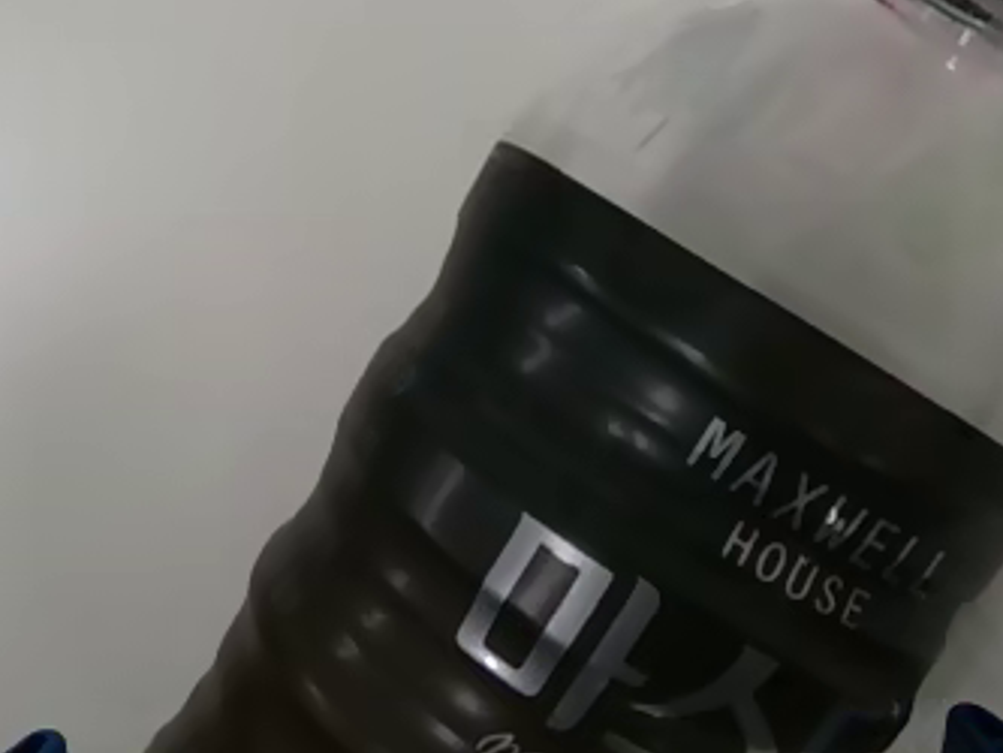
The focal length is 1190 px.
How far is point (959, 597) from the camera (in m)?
0.111
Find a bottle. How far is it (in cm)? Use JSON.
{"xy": [700, 432], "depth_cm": 9.8}
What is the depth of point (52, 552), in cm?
21.3
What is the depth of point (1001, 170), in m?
0.102
